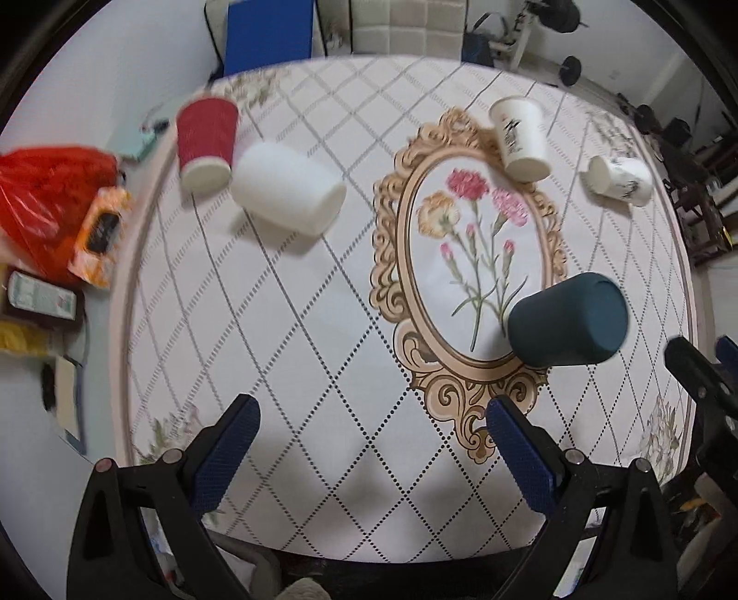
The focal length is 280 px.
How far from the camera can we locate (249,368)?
0.819 ft

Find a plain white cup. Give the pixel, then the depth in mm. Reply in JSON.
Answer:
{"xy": [288, 188], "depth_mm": 212}

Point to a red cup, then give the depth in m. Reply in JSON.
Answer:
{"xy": [206, 144], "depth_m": 0.231}

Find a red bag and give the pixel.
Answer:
(44,203)

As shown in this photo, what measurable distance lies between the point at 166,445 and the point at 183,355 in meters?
0.113

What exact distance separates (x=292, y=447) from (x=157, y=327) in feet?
0.682

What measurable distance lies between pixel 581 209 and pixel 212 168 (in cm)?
43.7

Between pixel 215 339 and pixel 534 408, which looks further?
pixel 215 339

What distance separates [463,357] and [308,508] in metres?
0.209

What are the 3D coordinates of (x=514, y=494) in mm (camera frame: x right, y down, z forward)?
(145, 182, 217)

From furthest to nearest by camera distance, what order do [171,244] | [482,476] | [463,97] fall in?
[463,97] → [171,244] → [482,476]

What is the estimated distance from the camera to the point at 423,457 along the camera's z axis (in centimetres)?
23.0

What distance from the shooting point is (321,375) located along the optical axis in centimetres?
24.7

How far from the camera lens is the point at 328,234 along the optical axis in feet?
0.878

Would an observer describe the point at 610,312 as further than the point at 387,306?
No

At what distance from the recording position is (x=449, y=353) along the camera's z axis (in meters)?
0.246

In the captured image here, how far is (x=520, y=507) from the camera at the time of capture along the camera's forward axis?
214 millimetres

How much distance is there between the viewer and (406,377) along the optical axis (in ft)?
0.800

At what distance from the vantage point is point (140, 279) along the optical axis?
0.893 feet

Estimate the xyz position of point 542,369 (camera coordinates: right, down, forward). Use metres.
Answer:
(0.168, 0.054, 0.239)
